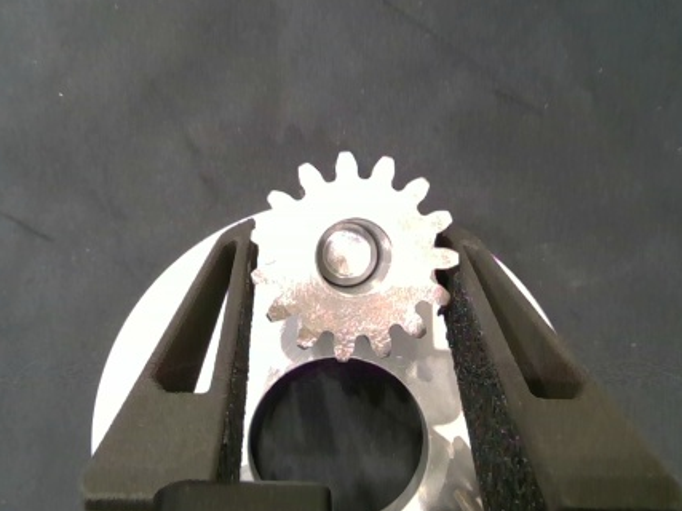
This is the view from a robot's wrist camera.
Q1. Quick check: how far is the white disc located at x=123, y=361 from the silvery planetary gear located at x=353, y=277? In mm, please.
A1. roughly 74 millimetres

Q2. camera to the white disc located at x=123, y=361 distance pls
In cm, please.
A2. Close to 14.0 centimetres.

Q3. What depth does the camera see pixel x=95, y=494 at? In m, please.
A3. About 0.062 metres.

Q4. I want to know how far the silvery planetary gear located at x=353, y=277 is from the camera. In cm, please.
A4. 11.1 centimetres.

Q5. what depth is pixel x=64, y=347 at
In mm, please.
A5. It's 145 millimetres away.

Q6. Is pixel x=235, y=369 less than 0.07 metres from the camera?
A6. no

